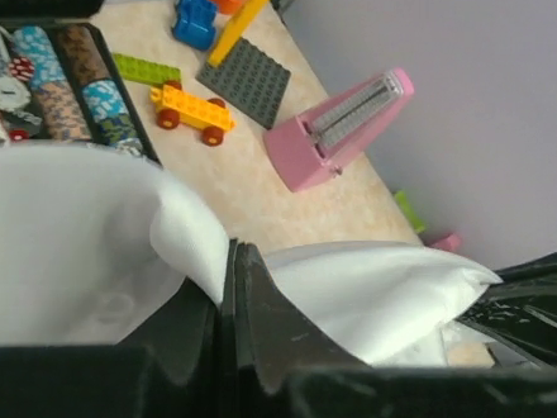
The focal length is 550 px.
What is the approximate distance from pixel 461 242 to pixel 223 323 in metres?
0.885

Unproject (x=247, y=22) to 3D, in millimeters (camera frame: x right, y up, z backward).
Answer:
(-43, 249, -718)

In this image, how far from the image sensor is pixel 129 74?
66.5 cm

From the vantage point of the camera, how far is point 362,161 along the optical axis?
0.889 metres

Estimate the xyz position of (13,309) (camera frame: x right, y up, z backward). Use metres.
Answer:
(-0.092, -0.035, -0.183)

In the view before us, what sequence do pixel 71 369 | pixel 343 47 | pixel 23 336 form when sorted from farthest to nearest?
1. pixel 343 47
2. pixel 23 336
3. pixel 71 369

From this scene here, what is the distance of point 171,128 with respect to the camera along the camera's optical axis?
2.238ft

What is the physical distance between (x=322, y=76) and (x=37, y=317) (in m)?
0.865

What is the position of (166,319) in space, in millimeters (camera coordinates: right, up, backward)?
(-19, -19, -91)

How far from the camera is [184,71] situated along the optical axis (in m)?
0.735

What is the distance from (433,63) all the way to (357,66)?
0.134 m

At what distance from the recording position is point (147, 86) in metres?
0.683

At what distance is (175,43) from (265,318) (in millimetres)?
714

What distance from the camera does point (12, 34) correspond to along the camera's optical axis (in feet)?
1.726

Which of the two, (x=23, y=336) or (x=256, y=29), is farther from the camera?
(x=256, y=29)

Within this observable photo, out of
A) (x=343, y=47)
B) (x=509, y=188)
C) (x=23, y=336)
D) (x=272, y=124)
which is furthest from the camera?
(x=343, y=47)

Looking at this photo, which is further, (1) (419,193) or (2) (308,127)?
(1) (419,193)

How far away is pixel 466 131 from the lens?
2.808ft

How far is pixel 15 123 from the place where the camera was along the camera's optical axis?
1.619 feet

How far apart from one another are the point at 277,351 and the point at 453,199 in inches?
34.47

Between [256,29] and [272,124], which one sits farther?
[256,29]

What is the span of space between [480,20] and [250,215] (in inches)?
17.08

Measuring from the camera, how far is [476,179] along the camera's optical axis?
0.871 meters
